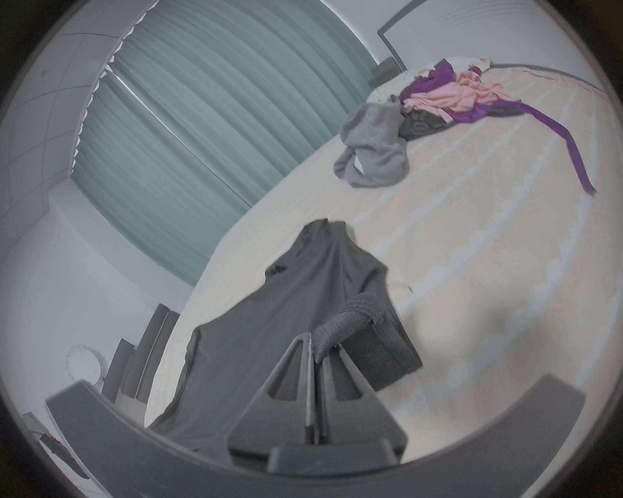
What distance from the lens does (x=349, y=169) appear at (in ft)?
1.101

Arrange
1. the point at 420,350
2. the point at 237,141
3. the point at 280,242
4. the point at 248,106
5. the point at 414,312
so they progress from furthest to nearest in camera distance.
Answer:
the point at 237,141
the point at 248,106
the point at 280,242
the point at 414,312
the point at 420,350

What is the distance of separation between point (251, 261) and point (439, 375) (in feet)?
1.521

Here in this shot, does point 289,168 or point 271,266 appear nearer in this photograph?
point 271,266

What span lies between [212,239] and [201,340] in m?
1.659

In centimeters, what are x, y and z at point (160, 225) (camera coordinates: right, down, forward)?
(-176.0, -27.6, 154.2)

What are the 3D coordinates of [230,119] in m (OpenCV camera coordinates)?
(-0.658, -1.051, 1.073)

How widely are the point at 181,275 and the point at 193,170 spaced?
1557mm

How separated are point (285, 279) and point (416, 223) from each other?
0.210m

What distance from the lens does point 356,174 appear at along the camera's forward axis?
0.310 meters

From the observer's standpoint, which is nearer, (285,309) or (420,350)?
(420,350)

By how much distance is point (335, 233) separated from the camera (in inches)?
9.98

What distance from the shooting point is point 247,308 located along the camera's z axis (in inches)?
11.84

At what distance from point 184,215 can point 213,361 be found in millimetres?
1817

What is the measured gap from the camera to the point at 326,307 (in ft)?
0.582

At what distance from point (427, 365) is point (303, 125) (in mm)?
1556

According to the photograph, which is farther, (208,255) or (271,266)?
(208,255)

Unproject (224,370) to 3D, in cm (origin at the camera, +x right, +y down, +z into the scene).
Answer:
(-14.2, 19.7, 21.8)

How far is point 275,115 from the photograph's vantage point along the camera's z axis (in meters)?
1.113

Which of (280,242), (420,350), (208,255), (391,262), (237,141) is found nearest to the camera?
(420,350)

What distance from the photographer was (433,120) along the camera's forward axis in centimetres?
25.8

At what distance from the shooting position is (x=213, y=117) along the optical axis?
1034mm

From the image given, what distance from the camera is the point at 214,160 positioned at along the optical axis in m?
1.250
